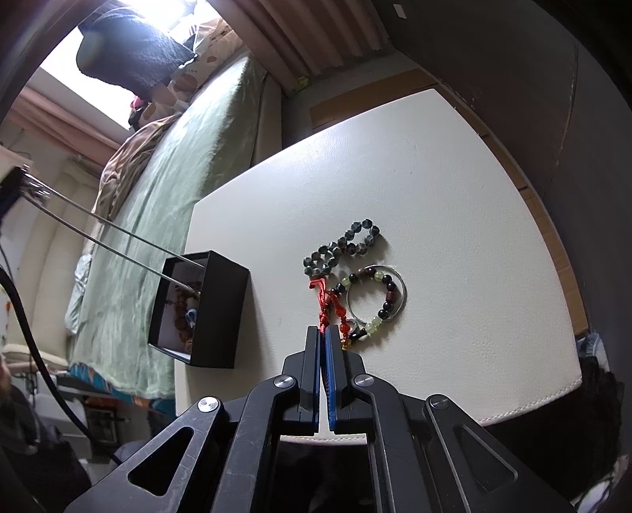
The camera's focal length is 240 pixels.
Using depth, how far is the black box at pixel (221, 312) from the spot at pixel (487, 191)? Tell me briefly.
Estimated: 27.5 centimetres.
Length of the straight line joining the spot at pixel (286, 355) and the spot at pixel (444, 283)? Answer in a sentence.
I'd say 14.9 centimetres.
Does the black box at pixel (221, 312) or the spot at pixel (395, 360) sit farther from the camera? Answer in a sentence.
It would be the black box at pixel (221, 312).
what depth is the spot at pixel (487, 191) at
Tell me briefly.
16.4 centimetres, roughly.
